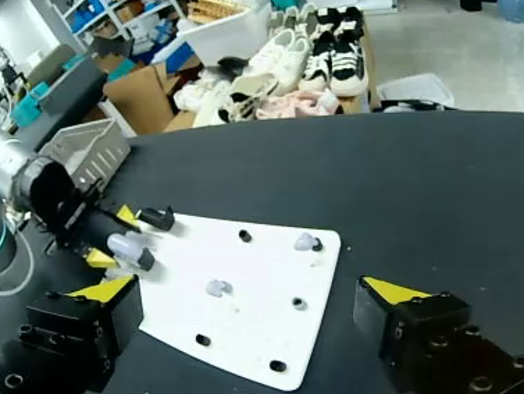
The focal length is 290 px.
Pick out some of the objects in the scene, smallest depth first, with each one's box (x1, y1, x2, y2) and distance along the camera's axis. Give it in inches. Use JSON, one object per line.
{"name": "white board with holes", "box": [139, 214, 341, 391], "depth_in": 10.5}
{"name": "white plastic basket", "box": [40, 118, 131, 189], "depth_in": 19.8}
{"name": "black and white sneaker", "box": [329, 39, 368, 97], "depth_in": 31.2}
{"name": "white sneaker", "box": [218, 74, 278, 123], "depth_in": 32.3}
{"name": "black and white sneaker", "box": [299, 32, 336, 92], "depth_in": 33.2}
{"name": "white sneaker", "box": [271, 38, 311, 96], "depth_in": 36.2}
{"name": "white sneaker", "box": [245, 29, 295, 75], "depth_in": 37.7}
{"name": "cardboard box", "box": [104, 67, 174, 135], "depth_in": 63.6}
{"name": "cardboard box", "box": [115, 0, 143, 22], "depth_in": 130.2}

